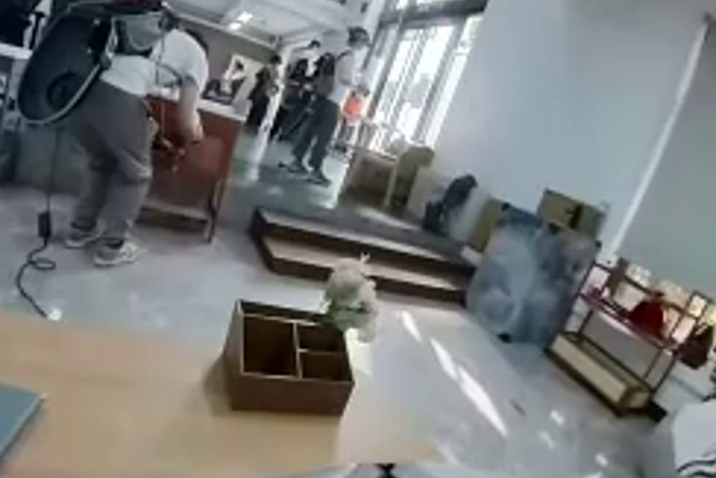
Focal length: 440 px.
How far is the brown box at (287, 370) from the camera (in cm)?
72.2
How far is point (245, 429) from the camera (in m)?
0.596
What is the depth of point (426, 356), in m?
2.051
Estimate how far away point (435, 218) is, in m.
3.763
